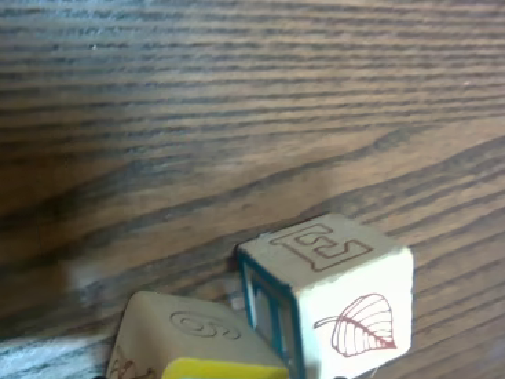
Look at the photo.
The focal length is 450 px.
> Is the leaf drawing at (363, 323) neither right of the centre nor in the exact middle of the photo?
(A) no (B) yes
A
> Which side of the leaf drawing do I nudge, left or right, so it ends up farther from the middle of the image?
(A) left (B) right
A
